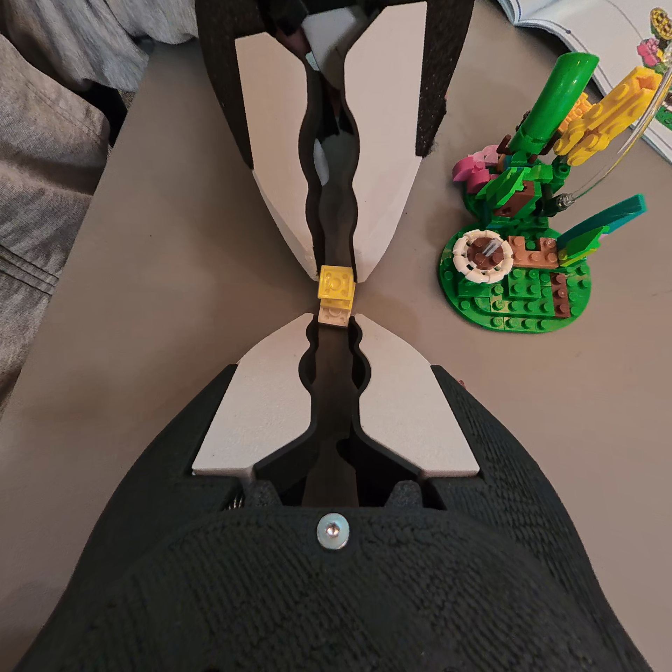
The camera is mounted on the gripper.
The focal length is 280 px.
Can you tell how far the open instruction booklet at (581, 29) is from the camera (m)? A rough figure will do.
The open instruction booklet at (581, 29) sits about 0.18 m away.

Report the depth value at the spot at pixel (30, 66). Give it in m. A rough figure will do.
Estimated at 0.18 m.

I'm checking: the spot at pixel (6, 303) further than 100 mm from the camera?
Yes.

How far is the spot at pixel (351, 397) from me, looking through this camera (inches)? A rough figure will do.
Its depth is about 6 in.

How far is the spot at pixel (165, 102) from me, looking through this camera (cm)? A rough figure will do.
Close to 18 cm.

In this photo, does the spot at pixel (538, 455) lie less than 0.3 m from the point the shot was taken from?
Yes.

